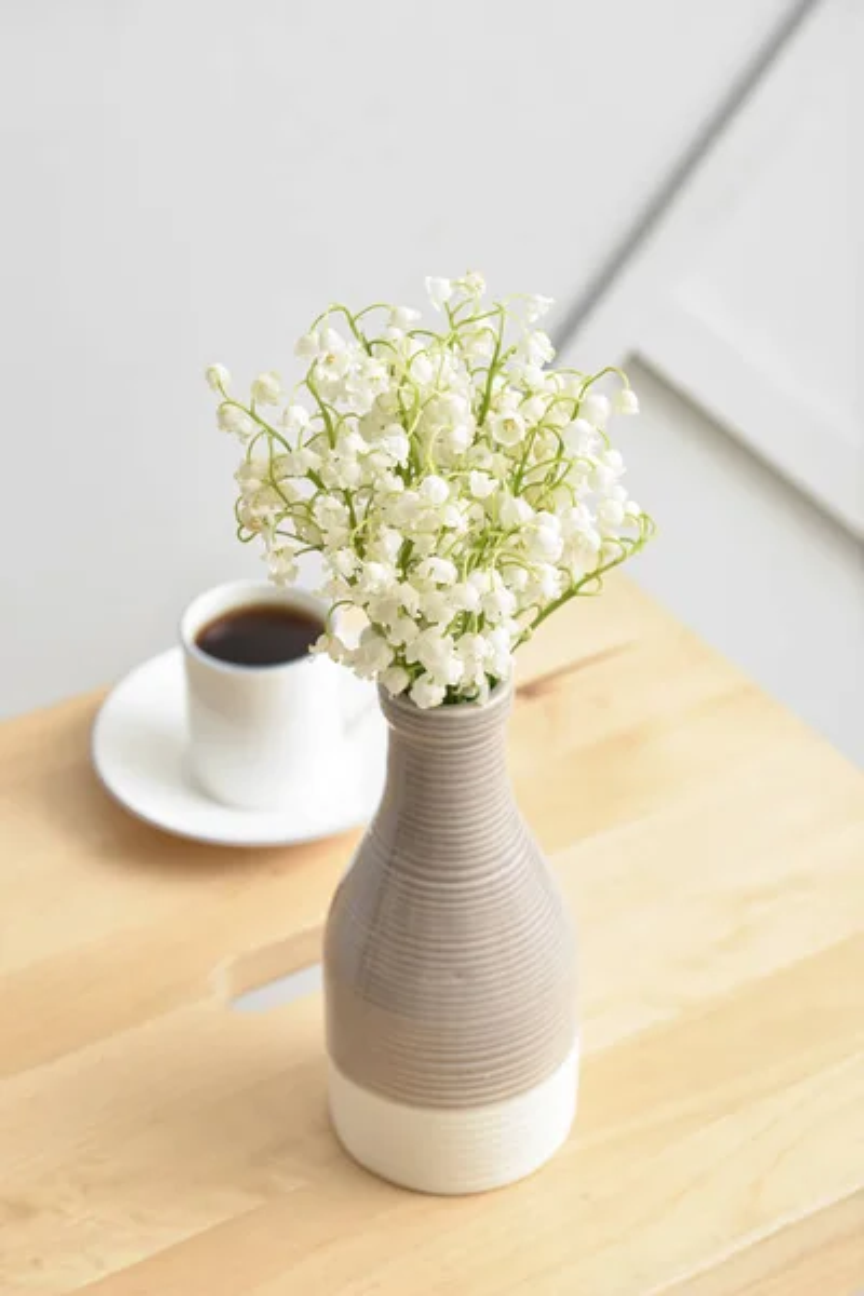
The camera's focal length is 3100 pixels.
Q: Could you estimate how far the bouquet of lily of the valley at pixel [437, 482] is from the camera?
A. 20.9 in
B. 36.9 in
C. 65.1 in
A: B. 36.9 in
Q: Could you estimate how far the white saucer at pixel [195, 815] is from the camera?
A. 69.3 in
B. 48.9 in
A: B. 48.9 in
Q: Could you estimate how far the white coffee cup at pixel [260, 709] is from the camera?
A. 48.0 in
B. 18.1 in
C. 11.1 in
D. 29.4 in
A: A. 48.0 in
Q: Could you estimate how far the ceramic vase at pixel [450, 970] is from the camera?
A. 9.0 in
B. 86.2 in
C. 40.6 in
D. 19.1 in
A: C. 40.6 in
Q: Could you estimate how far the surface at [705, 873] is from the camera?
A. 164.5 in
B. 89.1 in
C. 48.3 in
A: C. 48.3 in
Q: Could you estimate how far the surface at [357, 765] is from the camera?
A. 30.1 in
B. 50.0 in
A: B. 50.0 in
